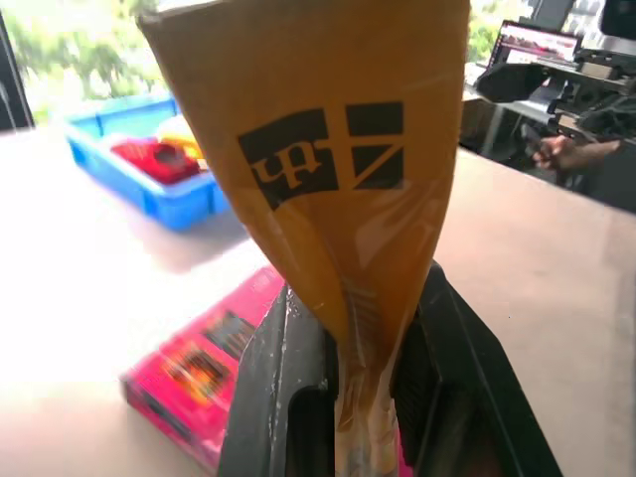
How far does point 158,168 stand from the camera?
0.44 meters

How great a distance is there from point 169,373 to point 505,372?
0.23m

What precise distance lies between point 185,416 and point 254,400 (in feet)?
0.63

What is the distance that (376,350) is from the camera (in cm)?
6.6

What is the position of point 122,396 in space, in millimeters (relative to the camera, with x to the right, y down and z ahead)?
(-122, 97, 242)

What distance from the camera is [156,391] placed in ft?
0.76

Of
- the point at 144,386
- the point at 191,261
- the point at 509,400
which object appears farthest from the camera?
the point at 191,261

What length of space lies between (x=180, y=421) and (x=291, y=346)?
0.19 m

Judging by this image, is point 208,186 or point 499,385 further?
point 208,186

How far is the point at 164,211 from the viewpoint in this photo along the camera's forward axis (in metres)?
0.40

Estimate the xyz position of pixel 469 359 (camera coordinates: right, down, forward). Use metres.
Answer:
(0.024, 0.019, 0.061)

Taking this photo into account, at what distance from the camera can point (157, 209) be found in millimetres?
413

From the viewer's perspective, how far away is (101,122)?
1.682 ft

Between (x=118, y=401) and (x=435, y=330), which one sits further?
(x=118, y=401)

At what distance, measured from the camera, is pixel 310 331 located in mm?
65

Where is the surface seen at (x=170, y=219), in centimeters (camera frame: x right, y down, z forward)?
(-15.4, -2.2, 40.8)

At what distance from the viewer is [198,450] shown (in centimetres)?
21.6

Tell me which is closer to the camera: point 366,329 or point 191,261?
point 366,329

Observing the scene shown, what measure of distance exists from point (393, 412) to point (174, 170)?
1.362 feet

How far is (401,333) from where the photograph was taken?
2.51 inches

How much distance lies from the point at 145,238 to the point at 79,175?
14.6cm

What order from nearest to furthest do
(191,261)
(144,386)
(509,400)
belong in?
1. (509,400)
2. (144,386)
3. (191,261)

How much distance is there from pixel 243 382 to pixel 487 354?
3.9 cm
